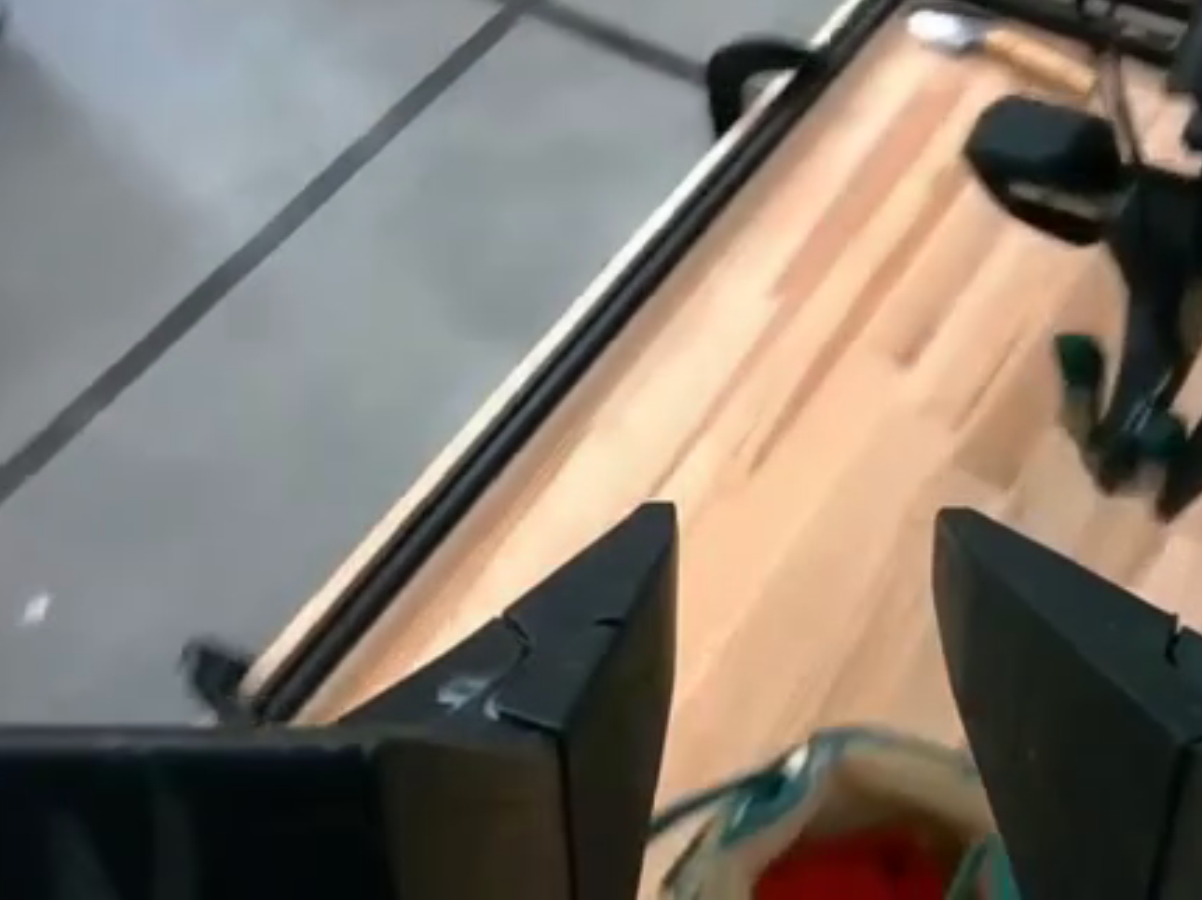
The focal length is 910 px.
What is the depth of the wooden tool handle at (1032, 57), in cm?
71.8
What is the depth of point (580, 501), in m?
0.567
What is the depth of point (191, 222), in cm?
197.3
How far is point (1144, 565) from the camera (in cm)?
50.5
